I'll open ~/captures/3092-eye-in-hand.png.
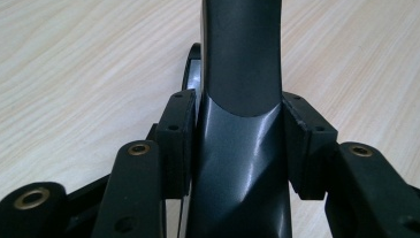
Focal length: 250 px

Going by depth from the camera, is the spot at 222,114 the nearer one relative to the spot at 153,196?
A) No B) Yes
A)
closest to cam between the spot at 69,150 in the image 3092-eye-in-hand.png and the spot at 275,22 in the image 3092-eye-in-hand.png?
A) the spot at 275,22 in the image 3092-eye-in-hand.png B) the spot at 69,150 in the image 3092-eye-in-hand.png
A)
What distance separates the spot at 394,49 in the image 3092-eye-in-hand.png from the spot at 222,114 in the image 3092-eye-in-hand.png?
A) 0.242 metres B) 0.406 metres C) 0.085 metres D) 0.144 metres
A)
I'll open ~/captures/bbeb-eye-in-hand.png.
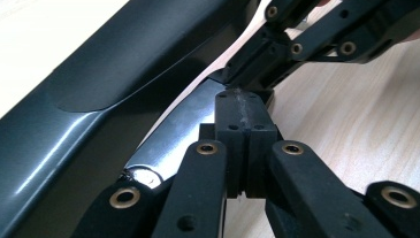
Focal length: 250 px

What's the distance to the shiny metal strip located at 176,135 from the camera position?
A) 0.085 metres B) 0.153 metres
B)
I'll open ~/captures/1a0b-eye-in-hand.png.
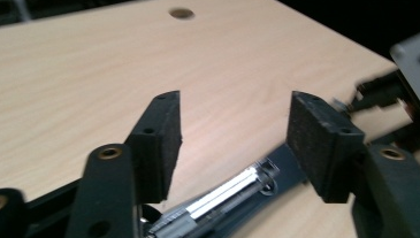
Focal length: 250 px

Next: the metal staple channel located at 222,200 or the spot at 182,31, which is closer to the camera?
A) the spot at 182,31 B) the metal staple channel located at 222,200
B)
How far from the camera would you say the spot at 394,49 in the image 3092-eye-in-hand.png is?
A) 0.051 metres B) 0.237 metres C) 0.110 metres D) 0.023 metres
B)
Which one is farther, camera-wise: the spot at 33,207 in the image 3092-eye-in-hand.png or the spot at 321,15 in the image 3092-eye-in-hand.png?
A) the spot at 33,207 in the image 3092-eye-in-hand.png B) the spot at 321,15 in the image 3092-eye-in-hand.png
B)
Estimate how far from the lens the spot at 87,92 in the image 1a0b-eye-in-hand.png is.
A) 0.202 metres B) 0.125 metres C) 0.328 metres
C)
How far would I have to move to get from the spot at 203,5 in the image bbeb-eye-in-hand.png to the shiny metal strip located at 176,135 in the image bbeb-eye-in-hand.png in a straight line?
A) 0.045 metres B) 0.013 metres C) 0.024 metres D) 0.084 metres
D)
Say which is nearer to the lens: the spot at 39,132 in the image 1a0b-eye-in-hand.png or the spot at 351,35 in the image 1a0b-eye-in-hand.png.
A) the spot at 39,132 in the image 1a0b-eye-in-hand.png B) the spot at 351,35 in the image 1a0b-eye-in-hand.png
A)
